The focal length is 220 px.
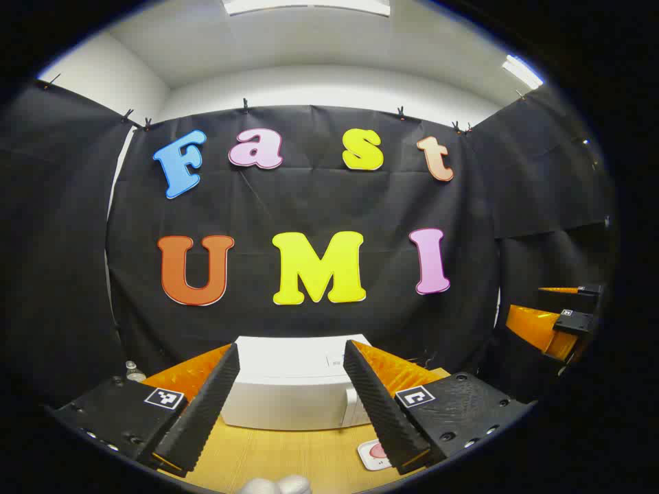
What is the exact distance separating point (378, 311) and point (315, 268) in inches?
11.58

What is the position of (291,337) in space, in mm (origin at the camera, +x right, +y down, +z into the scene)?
(-126, 364, 709)

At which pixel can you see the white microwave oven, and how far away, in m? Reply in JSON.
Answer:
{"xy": [289, 383], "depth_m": 0.343}

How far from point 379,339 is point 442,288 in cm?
34.3

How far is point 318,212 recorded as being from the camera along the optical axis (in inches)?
30.98

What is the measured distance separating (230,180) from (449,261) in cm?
94.8

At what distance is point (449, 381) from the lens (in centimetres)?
7.2

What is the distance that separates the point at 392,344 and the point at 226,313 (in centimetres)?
63.6

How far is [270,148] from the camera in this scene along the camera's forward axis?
0.768 m

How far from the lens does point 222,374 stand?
9.3 centimetres

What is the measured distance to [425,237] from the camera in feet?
2.676

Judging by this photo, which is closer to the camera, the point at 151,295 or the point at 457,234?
the point at 151,295

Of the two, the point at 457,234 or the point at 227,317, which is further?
the point at 457,234

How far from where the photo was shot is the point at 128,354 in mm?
501

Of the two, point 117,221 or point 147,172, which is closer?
point 117,221

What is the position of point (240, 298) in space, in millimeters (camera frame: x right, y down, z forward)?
(-300, 203, 685)

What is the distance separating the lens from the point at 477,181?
880 millimetres

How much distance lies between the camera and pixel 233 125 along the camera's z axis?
74.6 centimetres
